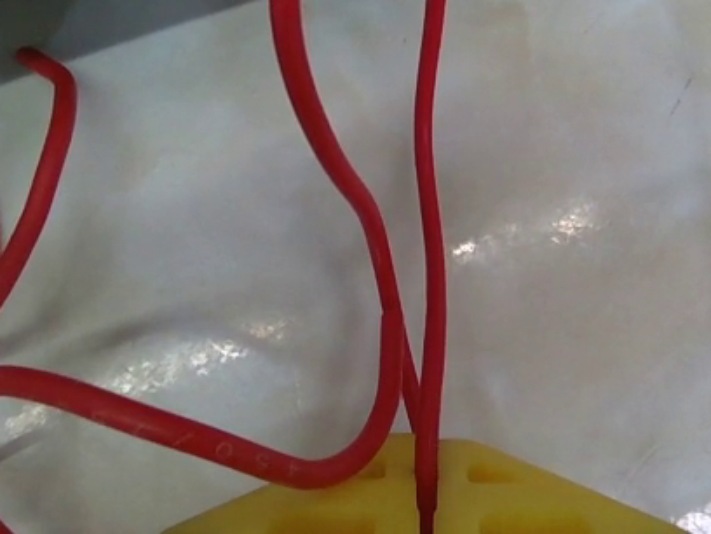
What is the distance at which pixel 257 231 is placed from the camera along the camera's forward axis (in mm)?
106

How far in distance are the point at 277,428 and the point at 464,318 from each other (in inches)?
1.28

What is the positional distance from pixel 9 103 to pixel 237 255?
0.041m

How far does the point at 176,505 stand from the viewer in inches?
4.14

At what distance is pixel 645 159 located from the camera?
10.7 cm

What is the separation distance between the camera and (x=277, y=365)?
106 millimetres

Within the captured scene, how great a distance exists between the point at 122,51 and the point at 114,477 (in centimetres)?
6.4

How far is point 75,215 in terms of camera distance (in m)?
0.106

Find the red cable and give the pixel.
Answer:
(426, 147)

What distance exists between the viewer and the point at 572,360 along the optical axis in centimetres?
10.6

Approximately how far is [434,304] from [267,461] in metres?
0.038

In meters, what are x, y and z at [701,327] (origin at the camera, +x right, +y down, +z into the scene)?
(0.056, 0.010, 0.106)

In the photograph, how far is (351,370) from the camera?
106 mm

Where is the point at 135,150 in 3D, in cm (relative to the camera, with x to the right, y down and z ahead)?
(-3.3, -1.8, 10.7)

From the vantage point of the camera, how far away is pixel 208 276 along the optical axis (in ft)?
0.348
